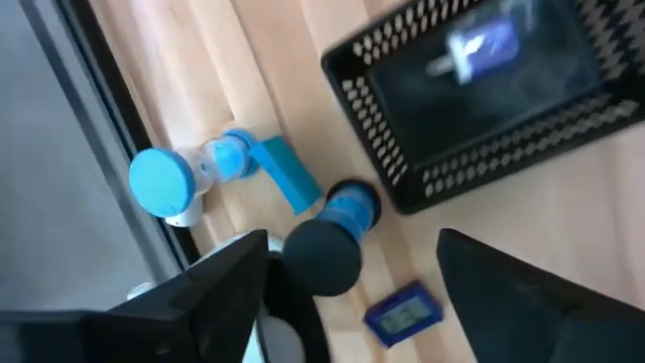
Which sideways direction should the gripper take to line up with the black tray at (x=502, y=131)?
right
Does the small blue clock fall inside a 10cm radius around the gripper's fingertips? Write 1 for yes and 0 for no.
0
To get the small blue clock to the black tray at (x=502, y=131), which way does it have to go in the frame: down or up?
up
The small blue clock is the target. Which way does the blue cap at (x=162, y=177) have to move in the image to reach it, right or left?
right
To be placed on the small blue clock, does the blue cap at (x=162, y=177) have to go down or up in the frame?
down
